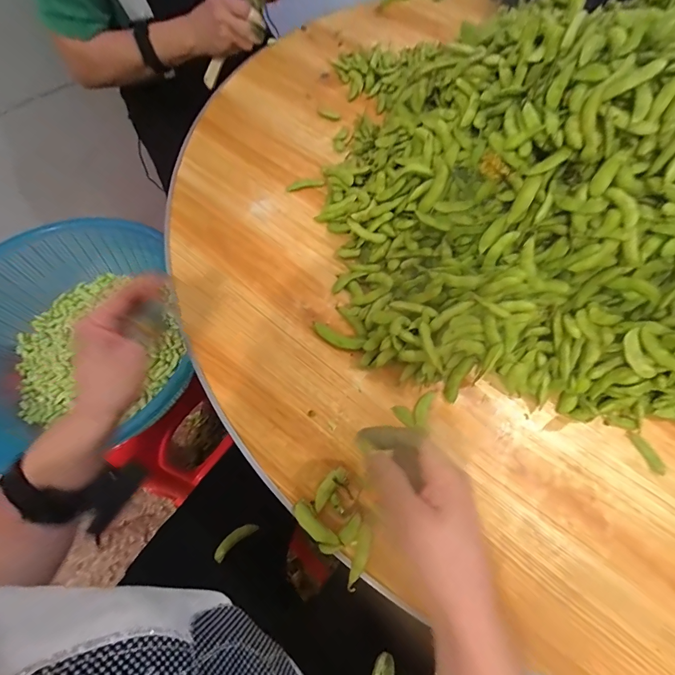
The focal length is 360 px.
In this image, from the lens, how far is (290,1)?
33.09 inches

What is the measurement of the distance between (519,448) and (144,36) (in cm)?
86.3

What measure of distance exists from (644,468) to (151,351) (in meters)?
0.646

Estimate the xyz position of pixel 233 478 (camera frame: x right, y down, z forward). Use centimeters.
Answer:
(-14.7, 20.0, 50.7)

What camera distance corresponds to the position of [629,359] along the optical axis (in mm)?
347

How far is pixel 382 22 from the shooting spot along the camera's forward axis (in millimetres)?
690

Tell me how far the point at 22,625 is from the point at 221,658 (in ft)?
0.447

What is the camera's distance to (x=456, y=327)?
35.2 cm

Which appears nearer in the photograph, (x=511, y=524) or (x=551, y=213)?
(x=511, y=524)

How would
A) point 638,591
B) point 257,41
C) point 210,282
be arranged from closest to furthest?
point 638,591 → point 210,282 → point 257,41

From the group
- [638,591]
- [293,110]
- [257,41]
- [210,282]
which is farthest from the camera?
[257,41]

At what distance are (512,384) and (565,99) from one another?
0.288m

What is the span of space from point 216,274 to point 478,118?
0.348 meters

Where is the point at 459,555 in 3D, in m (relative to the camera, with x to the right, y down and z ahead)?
(0.079, 0.142, 0.233)

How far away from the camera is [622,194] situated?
0.328 m

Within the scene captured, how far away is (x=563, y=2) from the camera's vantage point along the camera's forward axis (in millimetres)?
442

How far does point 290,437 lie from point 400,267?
22.7 centimetres

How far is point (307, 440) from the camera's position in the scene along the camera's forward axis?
0.362 metres

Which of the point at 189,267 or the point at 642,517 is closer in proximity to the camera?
the point at 642,517

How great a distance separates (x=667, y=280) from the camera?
0.341 metres

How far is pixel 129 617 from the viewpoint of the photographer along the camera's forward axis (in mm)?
253

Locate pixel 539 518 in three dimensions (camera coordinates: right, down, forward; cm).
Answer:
(19.1, 17.1, 33.8)
